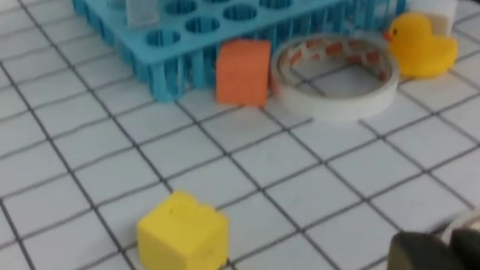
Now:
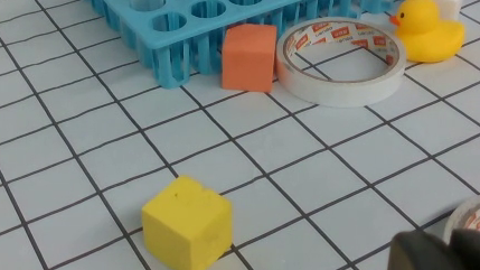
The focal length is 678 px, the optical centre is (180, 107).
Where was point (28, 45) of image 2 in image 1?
[23, 60]
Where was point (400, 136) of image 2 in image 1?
[394, 150]
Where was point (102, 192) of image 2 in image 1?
[97, 207]
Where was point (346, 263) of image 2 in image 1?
out of view
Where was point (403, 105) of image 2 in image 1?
[397, 120]
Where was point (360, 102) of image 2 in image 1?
[354, 117]
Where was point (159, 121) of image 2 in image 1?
[154, 136]
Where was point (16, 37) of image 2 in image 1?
[10, 53]
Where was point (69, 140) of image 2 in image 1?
[64, 155]
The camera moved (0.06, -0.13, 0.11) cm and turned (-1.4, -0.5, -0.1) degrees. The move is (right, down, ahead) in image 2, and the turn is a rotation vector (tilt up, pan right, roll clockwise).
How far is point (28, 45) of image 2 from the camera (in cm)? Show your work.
Match in image 1: (23, 60)
Lens distortion: small
Corrected for the turn = (23, 60) rotated by (1.4, 0.5, 0.1) degrees = (29, 43)
Shift in y = 43 - 45 = -2 px, too small to triangulate
Depth by eye ≈ 56.1 cm
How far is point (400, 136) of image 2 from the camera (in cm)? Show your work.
Match in image 1: (394, 150)
Lens distortion: small
Corrected for the turn = (394, 150) rotated by (1.4, 0.5, 0.1) degrees = (400, 134)
Shift in y = 134 - 136 = -2 px, too small to triangulate
Depth by eye ≈ 45.0 cm
